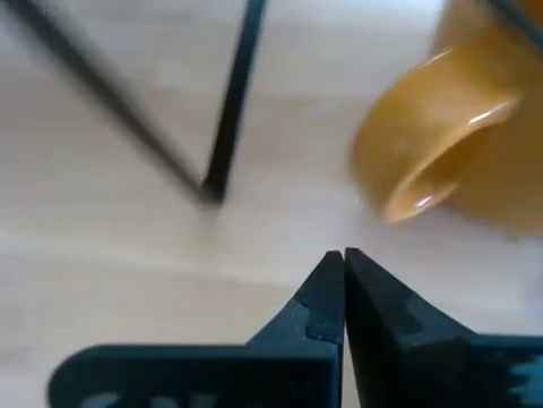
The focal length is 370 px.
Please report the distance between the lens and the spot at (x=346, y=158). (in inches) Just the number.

6.8

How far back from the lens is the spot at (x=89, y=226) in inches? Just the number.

7.2

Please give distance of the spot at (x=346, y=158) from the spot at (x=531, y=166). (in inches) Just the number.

3.2

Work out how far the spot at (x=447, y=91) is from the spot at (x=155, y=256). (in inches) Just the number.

5.4

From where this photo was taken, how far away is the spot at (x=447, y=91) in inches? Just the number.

3.5

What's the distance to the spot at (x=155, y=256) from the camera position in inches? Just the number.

6.7

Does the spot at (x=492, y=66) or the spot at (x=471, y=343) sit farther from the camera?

spot at (x=492, y=66)

